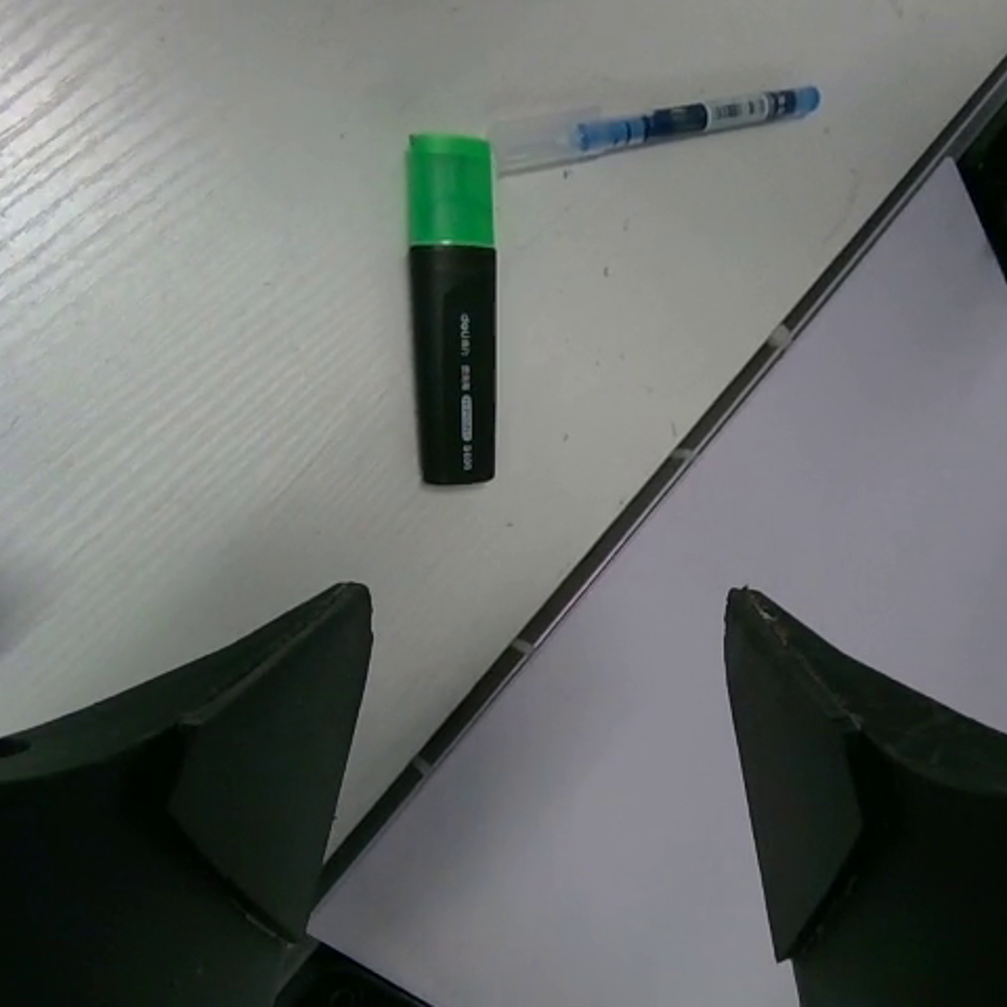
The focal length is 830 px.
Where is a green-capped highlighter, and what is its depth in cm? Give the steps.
Location: (452, 208)
Endpoints: (450, 136), (457, 482)
Apparent span = sqrt((457 - 450)^2 + (482 - 136)^2) = 346 px
Actual span ≈ 10.3 cm
Depth = focal length * actual span / apparent span = 830 * 10.3 / 346 = 24.7 cm
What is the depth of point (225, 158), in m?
0.226
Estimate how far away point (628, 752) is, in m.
0.320
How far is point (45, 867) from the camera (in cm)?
6.0
